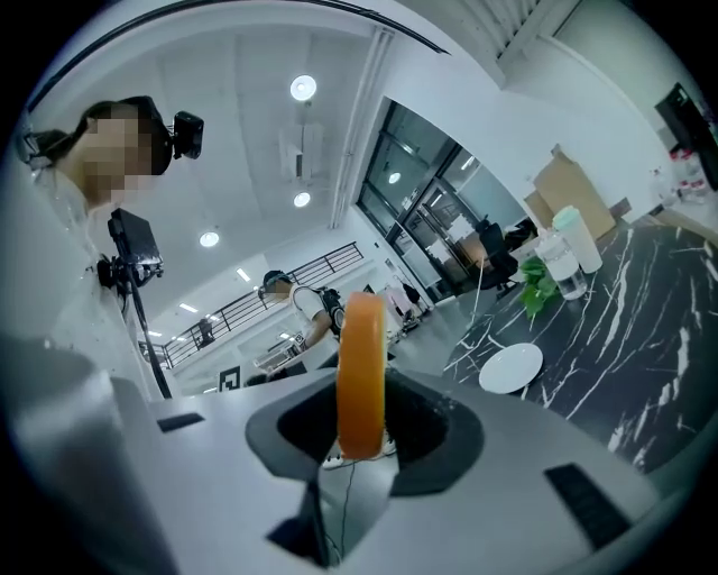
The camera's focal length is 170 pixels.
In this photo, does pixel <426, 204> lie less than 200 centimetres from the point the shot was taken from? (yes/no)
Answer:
no
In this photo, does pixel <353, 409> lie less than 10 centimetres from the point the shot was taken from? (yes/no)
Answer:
yes
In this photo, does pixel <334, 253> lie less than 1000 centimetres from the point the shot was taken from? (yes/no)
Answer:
yes
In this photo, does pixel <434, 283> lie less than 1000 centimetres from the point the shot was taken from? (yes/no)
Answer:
yes
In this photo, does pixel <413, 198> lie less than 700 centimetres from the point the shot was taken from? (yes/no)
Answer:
yes
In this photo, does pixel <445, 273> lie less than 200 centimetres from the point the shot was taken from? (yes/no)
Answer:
no
